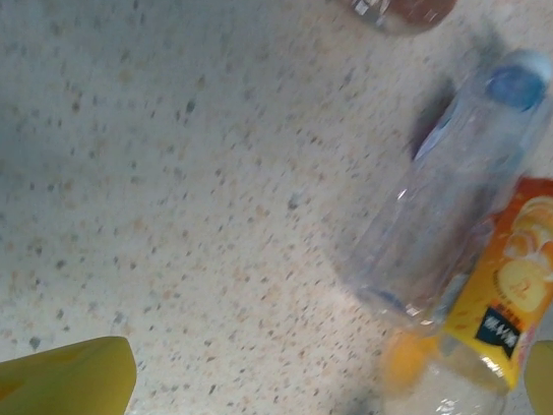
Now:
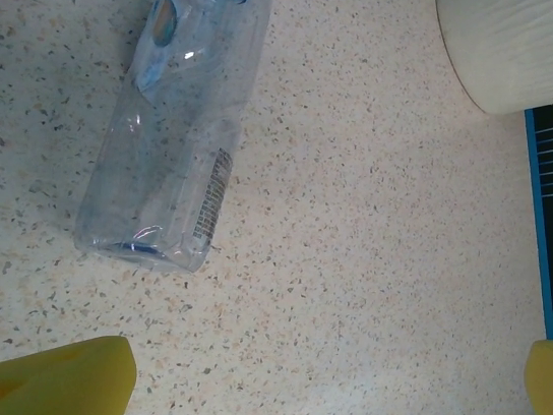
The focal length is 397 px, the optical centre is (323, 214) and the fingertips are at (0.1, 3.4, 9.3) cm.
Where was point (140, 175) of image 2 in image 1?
[388, 230]
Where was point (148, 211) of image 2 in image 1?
[383, 261]
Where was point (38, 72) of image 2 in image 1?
[358, 130]
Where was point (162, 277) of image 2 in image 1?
[371, 320]
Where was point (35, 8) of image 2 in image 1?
[374, 81]
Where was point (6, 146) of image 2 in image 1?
[322, 180]
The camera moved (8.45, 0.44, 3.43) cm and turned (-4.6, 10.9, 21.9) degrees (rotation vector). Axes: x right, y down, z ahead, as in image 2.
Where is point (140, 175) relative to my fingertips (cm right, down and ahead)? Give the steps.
Same point in image 1: (388, 230)
Lens distortion: small
With the camera's turn undone = (388, 230) rotated by (4.6, -10.9, -21.9) degrees = (309, 188)
Shift in x = 309 − 140 = 169 px
Pixels from centre = 309 − 323 = -14 px
Depth = (focal length × move right − pixels from centre × move ahead) / shift = (397 × 8.45 − (-14) × 3.43) / 169 = (3354.65 − (-48.02)) / 169 = 3402.67 / 169 = 20.1 cm
Right of the camera = (x − centre x) × depth / focal length = (140 − 323) × 20.1 / 397 = -9.3 cm
Down from the camera = (y − centre y) × depth / focal length = (175 − 214) × 20.1 / 397 = -2.0 cm
From the fingertips = (right, down, depth) − fingertips = (-9.3, -2.0, 20.1) − (0.1, 3.4, 9.3) = (-9.4, -5.4, 10.8) cm
Between the fingers? no
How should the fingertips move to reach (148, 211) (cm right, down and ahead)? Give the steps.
Same point in image 1: (383, 261)
Lens distortion: small
With the camera's turn undone = (383, 261) rotated by (4.6, -10.9, -21.9) degrees = (316, 218)
Shift in x = 316 − 148 = 168 px
Pixels from centre = 316 − 323 = -7 px
Depth = (focal length × move right − pixels from centre × move ahead) / shift = (397 × 8.45 − (-7) × 3.43) / 168 = (3354.65 − (-24.01)) / 168 = 3378.66 / 168 = 20.1 cm
Right of the camera = (x − centre x) × depth / focal length = (148 − 323) × 20.1 / 397 = -8.9 cm
Down from the camera = (y − centre y) × depth / focal length = (211 − 214) × 20.1 / 397 = -0.2 cm
From the fingertips = (right, down, depth) − fingertips = (-8.9, -0.2, 20.1) − (0.1, 3.4, 9.3) = (-9.0, -3.6, 10.8) cm
Between the fingers? no
